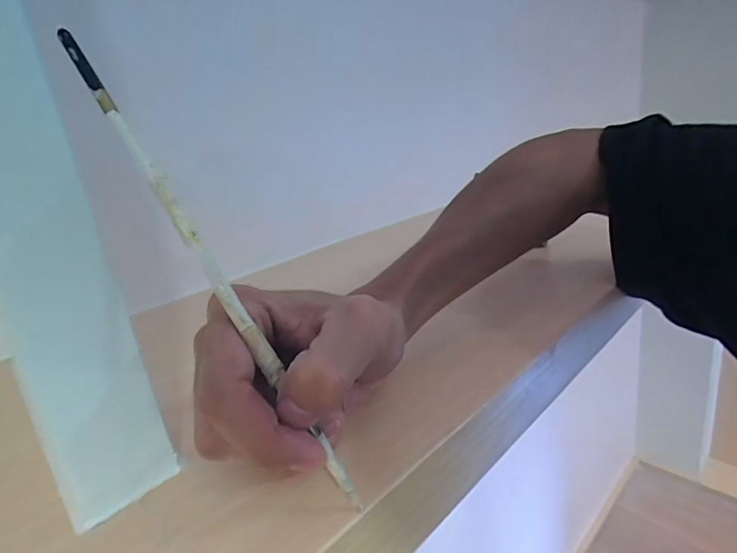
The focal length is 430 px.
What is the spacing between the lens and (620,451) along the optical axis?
148.3 cm

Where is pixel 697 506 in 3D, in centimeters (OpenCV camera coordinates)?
(98.5, 68.8, 129.6)

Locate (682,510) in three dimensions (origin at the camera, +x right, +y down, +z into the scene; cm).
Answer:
(93.4, 69.7, 128.8)

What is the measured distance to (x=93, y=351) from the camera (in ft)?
0.532

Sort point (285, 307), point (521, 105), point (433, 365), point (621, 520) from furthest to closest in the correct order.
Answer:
point (621, 520) → point (521, 105) → point (433, 365) → point (285, 307)

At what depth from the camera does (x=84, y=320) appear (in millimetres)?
159

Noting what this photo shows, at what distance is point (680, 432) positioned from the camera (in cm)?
135.0

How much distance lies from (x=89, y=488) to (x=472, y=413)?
163 millimetres

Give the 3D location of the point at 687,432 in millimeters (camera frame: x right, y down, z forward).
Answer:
(989, 485, 1342)

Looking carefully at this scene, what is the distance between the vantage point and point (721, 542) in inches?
45.98

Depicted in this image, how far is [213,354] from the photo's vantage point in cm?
15.1

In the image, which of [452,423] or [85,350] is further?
[452,423]

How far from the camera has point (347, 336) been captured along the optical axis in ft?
0.486

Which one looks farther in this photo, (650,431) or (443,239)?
(650,431)

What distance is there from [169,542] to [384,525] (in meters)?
0.080

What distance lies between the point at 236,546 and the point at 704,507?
5.423 feet

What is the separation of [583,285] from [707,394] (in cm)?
135.2

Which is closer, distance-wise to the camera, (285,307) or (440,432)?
(285,307)

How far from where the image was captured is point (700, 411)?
4.343 ft

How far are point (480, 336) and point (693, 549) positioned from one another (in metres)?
1.373

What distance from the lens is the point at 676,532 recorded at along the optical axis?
121.3 cm

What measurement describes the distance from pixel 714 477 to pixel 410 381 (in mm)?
1595

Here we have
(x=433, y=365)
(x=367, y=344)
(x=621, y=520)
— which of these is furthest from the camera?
(x=621, y=520)
